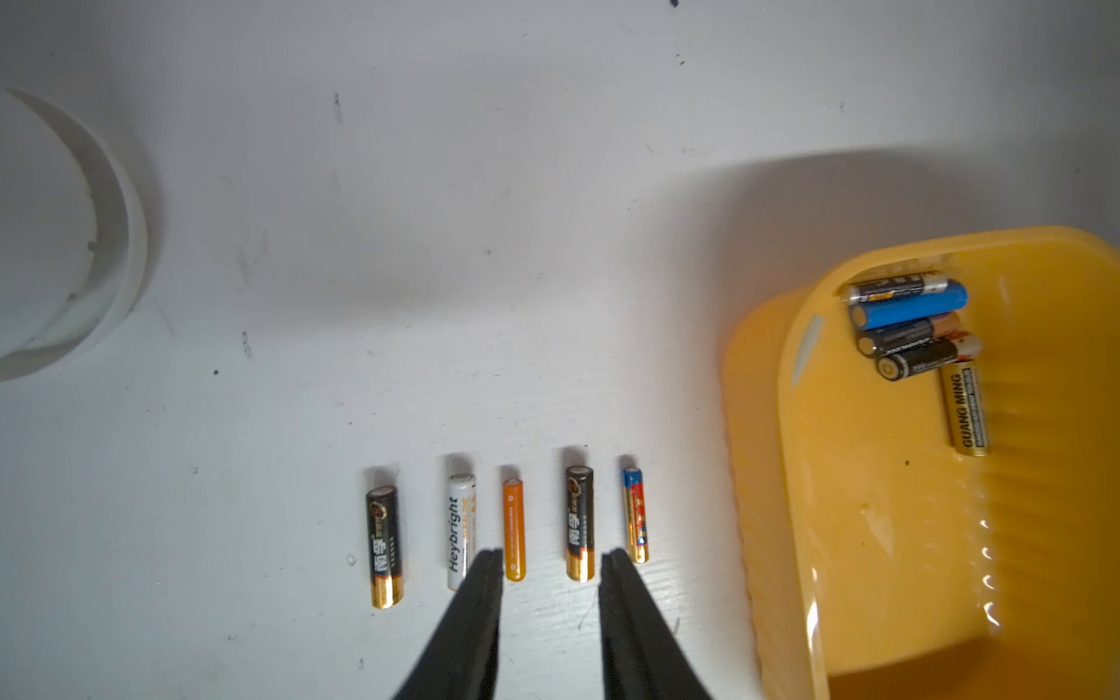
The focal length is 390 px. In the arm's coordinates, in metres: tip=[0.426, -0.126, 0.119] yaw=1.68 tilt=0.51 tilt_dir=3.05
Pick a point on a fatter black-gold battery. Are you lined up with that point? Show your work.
Fatter black-gold battery: at (581, 477)
Going straight down, the gripper lands at: (533, 456)
Offset right in the image ≈ 0.022 m
Offset up in the image ≈ -0.007 m
Image right, in the arm's axes = (cos(yaw), sin(yaw)) = (cos(1.68), sin(1.68)) = (-0.109, 0.994)
Image up, in the arm's axes = (-sin(yaw), cos(yaw)) = (-0.994, -0.109)
Move = offset right · image right + offset up · image up = 0.022 · (-0.109, 0.994) + (-0.007) · (-0.994, -0.109) = (0.005, 0.023) m
New position = tip + move = (0.426, -0.126) + (0.005, 0.023) = (0.431, -0.103) m
Length of the move = √(0.005² + 0.023²) = 0.024 m
Lined up (within 0.02 m)? 0.024 ≥ 0.02, so no
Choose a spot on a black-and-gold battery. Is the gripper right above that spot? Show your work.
Black-and-gold battery: at (382, 497)
Going straight down, the gripper lands at: (533, 456)
Offset right in the image ≈ -0.070 m
Offset up in the image ≈ -0.013 m
Image right, in the arm's axes = (cos(yaw), sin(yaw)) = (cos(1.68), sin(1.68)) = (-0.109, 0.994)
Image up, in the arm's axes = (-sin(yaw), cos(yaw)) = (-0.994, -0.109)
Move = offset right · image right + offset up · image up = -0.070 · (-0.109, 0.994) + (-0.013) · (-0.994, -0.109) = (0.021, -0.068) m
New position = tip + move = (0.426, -0.126) + (0.021, -0.068) = (0.447, -0.194) m
Length of the move = √(0.021² + (-0.068)²) = 0.071 m
Lined up (within 0.02 m)? 0.071 ≥ 0.02, so no
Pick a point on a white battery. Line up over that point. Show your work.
White battery: at (461, 485)
Going straight down, the gripper lands at: (533, 456)
Offset right in the image ≈ -0.034 m
Offset up in the image ≈ -0.009 m
Image right, in the arm's axes = (cos(yaw), sin(yaw)) = (cos(1.68), sin(1.68)) = (-0.109, 0.994)
Image up, in the arm's axes = (-sin(yaw), cos(yaw)) = (-0.994, -0.109)
Move = offset right · image right + offset up · image up = -0.034 · (-0.109, 0.994) + (-0.009) · (-0.994, -0.109) = (0.013, -0.033) m
New position = tip + move = (0.426, -0.126) + (0.013, -0.033) = (0.439, -0.159) m
Length of the move = √(0.013² + (-0.033)²) = 0.035 m
Lined up before moving (within 0.02 m)? 0.035 ≥ 0.02, so no
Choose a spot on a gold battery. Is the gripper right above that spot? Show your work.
Gold battery: at (958, 375)
Going straight down, the gripper lands at: (533, 456)
Offset right in the image ≈ 0.224 m
Offset up in the image ≈ 0.037 m
Image right, in the arm's axes = (cos(yaw), sin(yaw)) = (cos(1.68), sin(1.68)) = (-0.109, 0.994)
Image up, in the arm's axes = (-sin(yaw), cos(yaw)) = (-0.994, -0.109)
Move = offset right · image right + offset up · image up = 0.224 · (-0.109, 0.994) + 0.037 · (-0.994, -0.109) = (-0.061, 0.219) m
New position = tip + move = (0.426, -0.126) + (-0.061, 0.219) = (0.365, 0.093) m
Length of the move = √((-0.061)² + 0.219²) = 0.227 m
Lined up (within 0.02 m)? 0.227 ≥ 0.02, so no
